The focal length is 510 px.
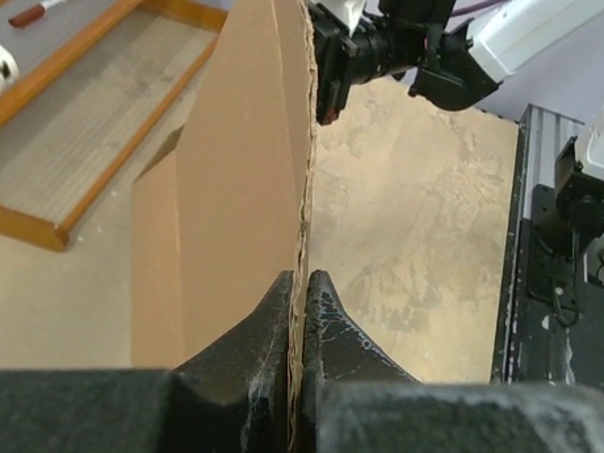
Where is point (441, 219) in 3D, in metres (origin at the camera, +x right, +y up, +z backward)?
(0.185, 0.009, -0.667)

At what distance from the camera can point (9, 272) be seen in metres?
0.548

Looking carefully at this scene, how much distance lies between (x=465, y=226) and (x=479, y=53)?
0.855 feet

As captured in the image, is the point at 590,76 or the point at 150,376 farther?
the point at 590,76

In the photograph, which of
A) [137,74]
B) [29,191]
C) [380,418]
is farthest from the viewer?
[137,74]

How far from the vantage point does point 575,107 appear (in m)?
0.818

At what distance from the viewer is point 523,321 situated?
580mm

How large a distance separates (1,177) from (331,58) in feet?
1.401

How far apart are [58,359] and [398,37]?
1.462 ft

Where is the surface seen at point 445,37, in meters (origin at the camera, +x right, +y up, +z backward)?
(0.142, 0.186, -0.485)

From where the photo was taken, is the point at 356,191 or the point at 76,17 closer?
the point at 76,17

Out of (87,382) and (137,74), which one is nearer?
(87,382)

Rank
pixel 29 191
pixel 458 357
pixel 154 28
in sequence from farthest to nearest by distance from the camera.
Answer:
pixel 154 28
pixel 29 191
pixel 458 357

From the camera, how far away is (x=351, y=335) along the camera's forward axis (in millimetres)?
96

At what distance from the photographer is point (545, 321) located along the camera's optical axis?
583mm

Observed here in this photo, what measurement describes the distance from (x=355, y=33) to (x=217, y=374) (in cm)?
42.7

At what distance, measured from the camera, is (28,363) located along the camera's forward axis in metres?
0.494

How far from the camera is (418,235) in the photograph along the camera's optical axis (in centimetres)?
64.5

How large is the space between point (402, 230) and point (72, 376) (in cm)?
62.9

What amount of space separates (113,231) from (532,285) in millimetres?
497

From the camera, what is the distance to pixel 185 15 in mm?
855

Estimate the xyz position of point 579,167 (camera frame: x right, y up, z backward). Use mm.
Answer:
(305, 64, -537)

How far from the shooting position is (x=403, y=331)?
55.9 cm
